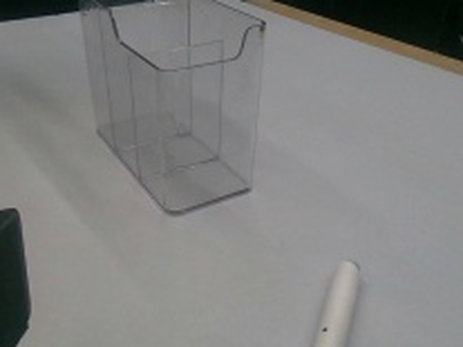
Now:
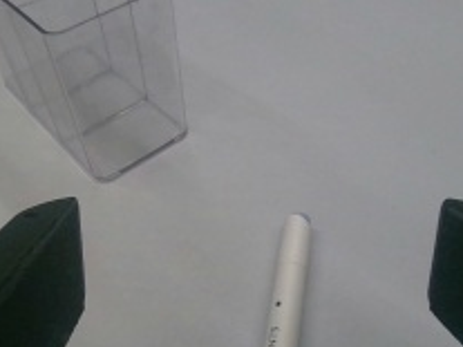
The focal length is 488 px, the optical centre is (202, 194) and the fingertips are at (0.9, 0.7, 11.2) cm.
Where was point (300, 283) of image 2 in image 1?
[348, 316]
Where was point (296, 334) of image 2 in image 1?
out of view
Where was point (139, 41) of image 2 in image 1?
[224, 101]
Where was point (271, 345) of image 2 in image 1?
out of view
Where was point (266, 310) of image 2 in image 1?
[313, 337]
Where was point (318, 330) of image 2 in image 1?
out of view
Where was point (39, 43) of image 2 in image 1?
[150, 79]
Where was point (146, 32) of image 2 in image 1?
[233, 91]
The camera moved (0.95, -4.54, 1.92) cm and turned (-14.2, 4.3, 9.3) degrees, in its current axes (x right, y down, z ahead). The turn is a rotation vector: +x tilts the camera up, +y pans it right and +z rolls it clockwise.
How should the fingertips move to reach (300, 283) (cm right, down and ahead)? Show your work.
In image 1: (348, 316)
Lens distortion: small
Corrected for the turn = (348, 316) rotated by (14.2, -4.3, -9.3) degrees = (313, 171)
Shift in y = 171 - 283 = -112 px
Pixels from centre = 171 - 194 = -23 px
Depth = (focal length · move down - pixels from centre · move ahead) / shift = (488 · (-4.54) - (-23) · 1.92) / (-112) = (-2215.52 - (-44.16)) / (-112) = -2171.36 / (-112) = 19.4 cm
Right of the camera = (x - centre x) · depth / focal length = (300 - 202) · 19.4 / 488 = 3.9 cm
Down from the camera = (y - centre y) · depth / focal length = (283 - 194) · 19.4 / 488 = 3.5 cm
Offset = (right, down, depth) - fingertips = (3.9, 3.5, 19.4) - (0.9, 0.7, 11.2) = (3.0, 2.8, 8.2) cm
Between the fingers? no
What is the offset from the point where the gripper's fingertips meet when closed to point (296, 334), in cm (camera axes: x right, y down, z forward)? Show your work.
In image 1: out of view, so can't triangulate
Depth ≈ 18.1 cm
Right of the camera = (x - centre x) · depth / focal length = (296 - 202) · 18.1 / 488 = 3.5 cm
Down from the camera = (y - centre y) · depth / focal length = (334 - 194) · 18.1 / 488 = 5.2 cm
Offset = (right, down, depth) - fingertips = (3.5, 5.2, 18.1) - (0.9, 0.7, 11.2) = (2.6, 4.5, 6.9) cm
Between the fingers? no
